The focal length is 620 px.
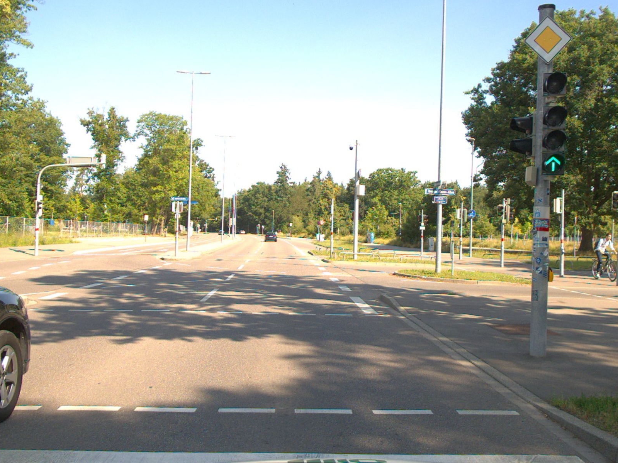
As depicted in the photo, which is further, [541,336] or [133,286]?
[133,286]

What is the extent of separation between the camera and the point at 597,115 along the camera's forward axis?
166ft

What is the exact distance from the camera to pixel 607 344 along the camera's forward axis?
28.6 ft

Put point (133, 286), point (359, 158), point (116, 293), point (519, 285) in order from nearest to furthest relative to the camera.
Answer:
point (116, 293) < point (133, 286) < point (519, 285) < point (359, 158)

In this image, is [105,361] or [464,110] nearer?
[105,361]

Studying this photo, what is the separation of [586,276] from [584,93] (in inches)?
1011

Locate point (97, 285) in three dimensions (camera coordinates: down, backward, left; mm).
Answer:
(1429, -17240, 5874)

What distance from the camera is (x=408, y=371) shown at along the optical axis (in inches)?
275

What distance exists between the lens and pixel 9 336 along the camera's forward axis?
5.04 metres

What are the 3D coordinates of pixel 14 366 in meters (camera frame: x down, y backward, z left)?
(1.06, -5.09, 2.41)

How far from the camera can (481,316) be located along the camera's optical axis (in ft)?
37.6

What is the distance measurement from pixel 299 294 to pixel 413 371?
28.2ft

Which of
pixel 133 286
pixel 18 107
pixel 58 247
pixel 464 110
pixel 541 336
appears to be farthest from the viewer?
pixel 464 110

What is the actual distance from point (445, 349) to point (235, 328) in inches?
134

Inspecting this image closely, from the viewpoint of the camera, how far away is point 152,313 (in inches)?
449

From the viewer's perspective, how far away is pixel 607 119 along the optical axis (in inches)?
1868

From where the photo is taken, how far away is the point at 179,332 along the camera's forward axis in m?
9.30

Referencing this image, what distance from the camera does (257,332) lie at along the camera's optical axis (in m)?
9.49

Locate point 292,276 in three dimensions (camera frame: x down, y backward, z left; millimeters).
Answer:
(1481, -21445, 559)

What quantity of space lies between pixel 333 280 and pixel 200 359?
1275 cm

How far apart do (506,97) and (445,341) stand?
168 ft

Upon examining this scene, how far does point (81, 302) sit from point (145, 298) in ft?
4.55

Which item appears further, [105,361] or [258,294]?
[258,294]
